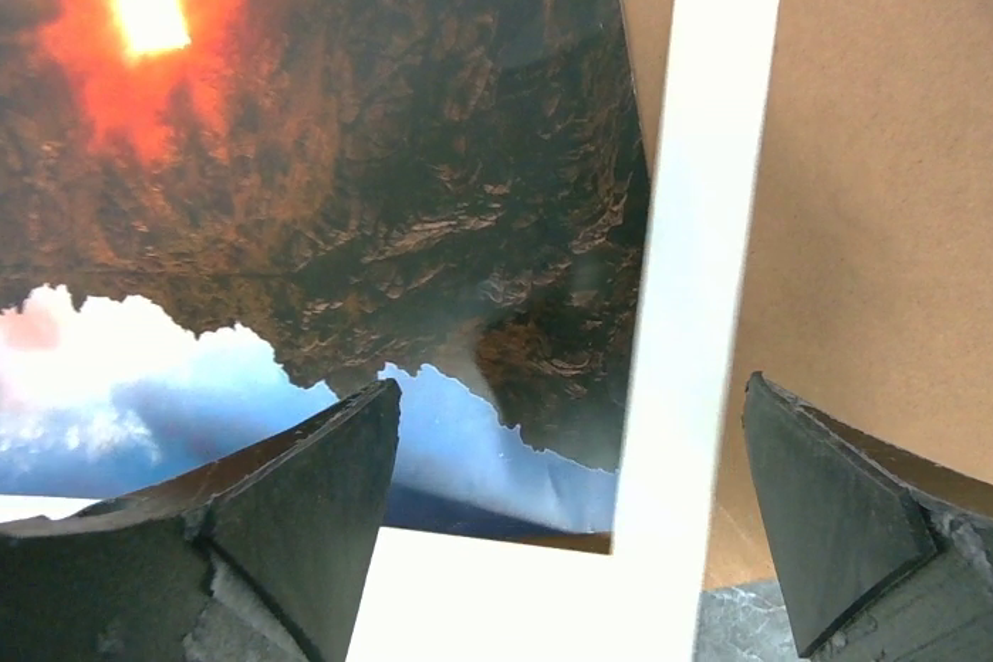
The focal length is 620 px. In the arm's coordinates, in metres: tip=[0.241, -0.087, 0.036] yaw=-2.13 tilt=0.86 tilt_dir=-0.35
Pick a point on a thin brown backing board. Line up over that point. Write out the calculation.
Thin brown backing board: at (924, 321)
Spot straight below the gripper: (590, 378)
Error right in the picture ≈ 0.085 m
Error up in the picture ≈ 0.018 m
Picture right, in the arm's axes = (cos(yaw), sin(yaw)) = (cos(-2.13), sin(-2.13)) = (-0.531, -0.848)
Picture up, in the arm's axes = (-sin(yaw), cos(yaw)) = (0.848, -0.531)
Move = error right × picture right + error up × picture up = 0.085 × (-0.531, -0.848) + 0.018 × (0.848, -0.531) = (-0.030, -0.082) m
New position = tip + move = (0.241, -0.087) + (-0.030, -0.082) = (0.211, -0.169) m
Distance to move = √((-0.030)² + (-0.082)²) = 0.087 m
Already lined up (within 0.02 m)? 0.087 ≥ 0.02, so no
